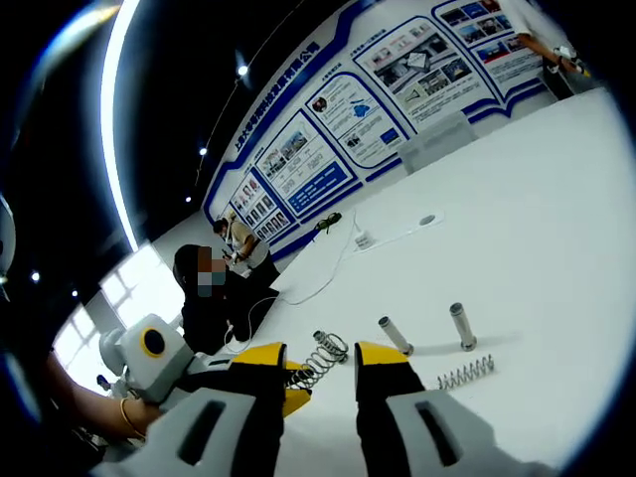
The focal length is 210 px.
point [443, 252] farther than the loose spring @ [466, 374] by: 6.7 in
deeper of the bare pins @ [393, 335] and point [421, 148]: point [421, 148]
range to point [304, 185]: 106.4 in
point [309, 174] camera depth: 101.0 in
